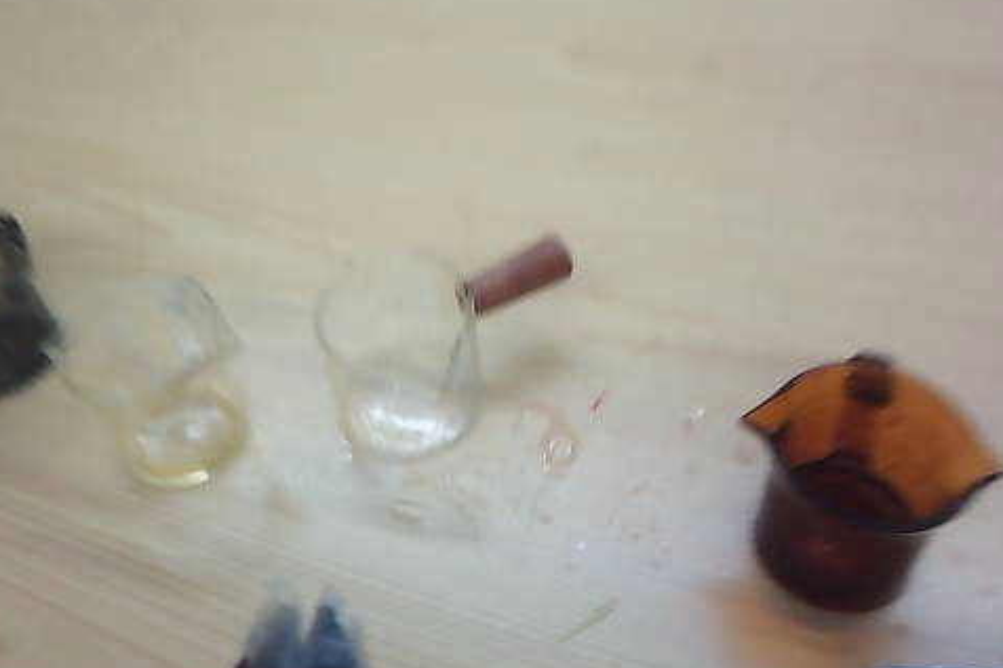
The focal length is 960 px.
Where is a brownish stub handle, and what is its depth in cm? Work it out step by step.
Location: (542, 264)
Edges: (470, 294), (568, 251)
Apparent span = sqrt((568 - 470)^2 + (294 - 251)^2) = 107 px
Physical span: about 4.3 cm
Distance = focal length * physical span / apparent span = 960 * 4.3 / 107 = 38.6 cm
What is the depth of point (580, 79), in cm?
52.3
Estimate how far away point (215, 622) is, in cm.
33.8
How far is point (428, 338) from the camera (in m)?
0.413
